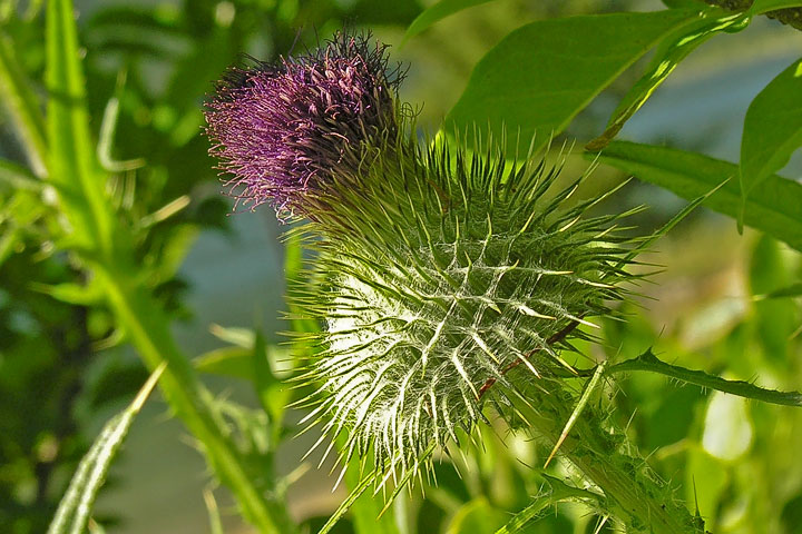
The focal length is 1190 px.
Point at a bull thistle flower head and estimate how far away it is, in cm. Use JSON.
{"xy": [411, 251], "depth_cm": 12.7}
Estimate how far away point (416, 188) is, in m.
0.131
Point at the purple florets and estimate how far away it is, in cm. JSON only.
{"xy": [301, 120], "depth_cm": 13.1}
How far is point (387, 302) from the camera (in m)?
0.128
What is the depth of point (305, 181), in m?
0.130
